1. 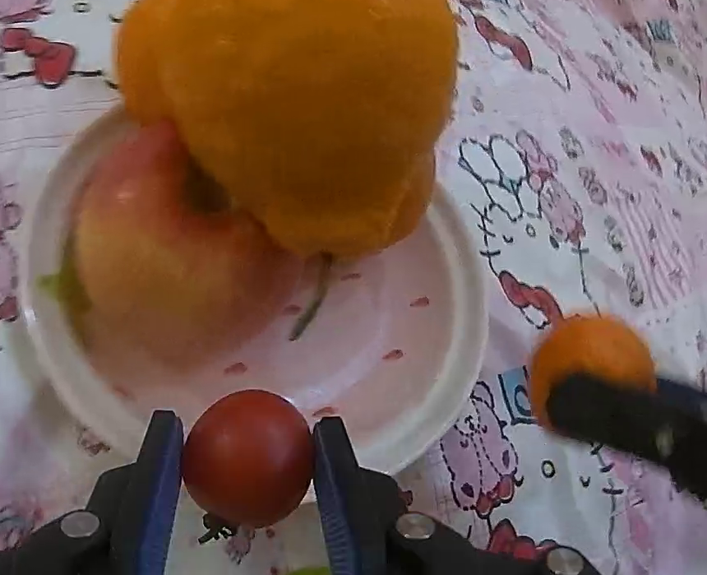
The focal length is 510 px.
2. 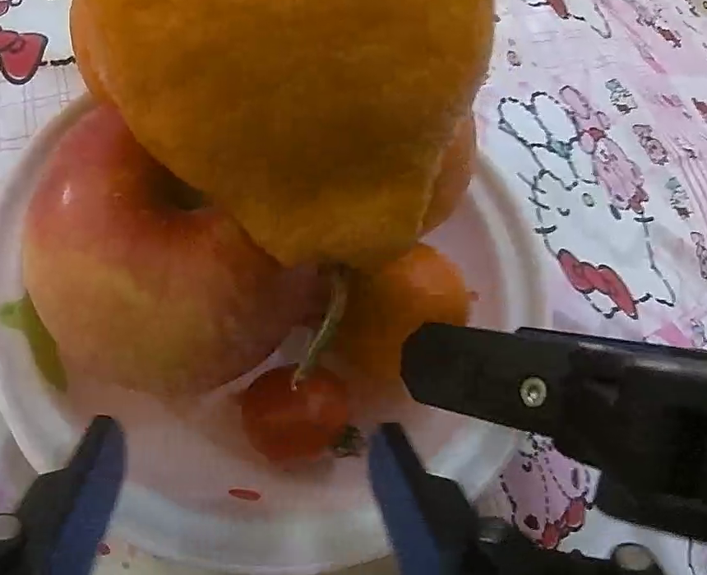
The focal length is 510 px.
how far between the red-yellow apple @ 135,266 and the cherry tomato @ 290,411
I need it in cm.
6.1 cm.
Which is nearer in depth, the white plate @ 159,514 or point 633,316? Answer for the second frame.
The white plate @ 159,514.
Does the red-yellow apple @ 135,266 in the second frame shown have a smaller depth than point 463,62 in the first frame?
Yep.
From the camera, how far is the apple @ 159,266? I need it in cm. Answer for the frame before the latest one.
13.5 cm.
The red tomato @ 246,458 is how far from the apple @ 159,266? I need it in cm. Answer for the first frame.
6.1 cm.
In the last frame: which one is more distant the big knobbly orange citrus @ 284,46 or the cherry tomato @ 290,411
The cherry tomato.
